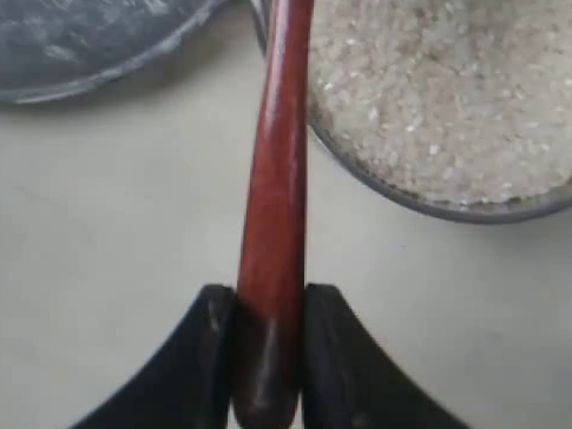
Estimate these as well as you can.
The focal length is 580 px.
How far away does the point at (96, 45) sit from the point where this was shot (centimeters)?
Somewhere near 19.9 centimeters.

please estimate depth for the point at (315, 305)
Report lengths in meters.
Around 0.106 meters.

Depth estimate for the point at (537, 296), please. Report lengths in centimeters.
That's 25.5 centimeters.

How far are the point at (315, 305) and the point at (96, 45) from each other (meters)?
Looks like 0.140 meters.

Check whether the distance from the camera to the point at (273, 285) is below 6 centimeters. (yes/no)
no

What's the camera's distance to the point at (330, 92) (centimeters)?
Somewhere near 16.5 centimeters.

